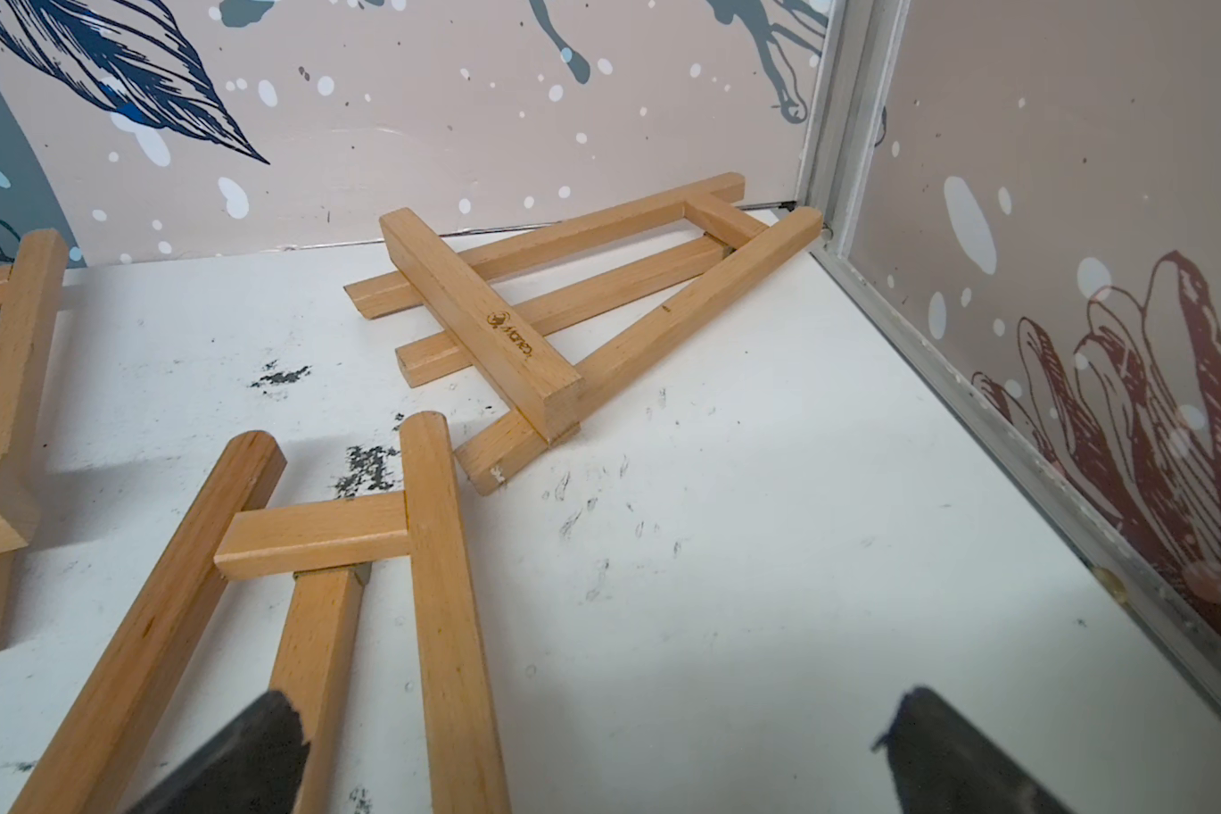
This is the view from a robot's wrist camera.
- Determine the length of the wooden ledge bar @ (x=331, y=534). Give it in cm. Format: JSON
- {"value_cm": 6.2}
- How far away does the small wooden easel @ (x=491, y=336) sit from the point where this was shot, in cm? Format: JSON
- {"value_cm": 26.1}
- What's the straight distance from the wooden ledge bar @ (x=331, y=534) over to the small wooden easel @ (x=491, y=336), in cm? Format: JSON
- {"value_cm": 9.7}
